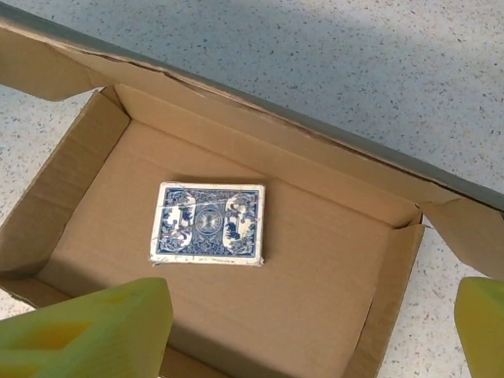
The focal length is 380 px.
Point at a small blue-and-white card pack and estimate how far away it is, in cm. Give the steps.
Pixel: (206, 223)
Endpoints: (153, 222), (262, 225)
Size in pixels = √((262 − 153)² + (225 − 222)²) = 109 px
True size ≈ 9.0 cm
Distance = focal length × true size / size in pixels = 380 × 9.0 / 109 = 31.4 cm
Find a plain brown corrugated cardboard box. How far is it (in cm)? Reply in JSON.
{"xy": [308, 318], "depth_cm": 30.8}
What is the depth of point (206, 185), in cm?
32.5
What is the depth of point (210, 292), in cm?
31.5
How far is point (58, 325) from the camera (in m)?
0.071
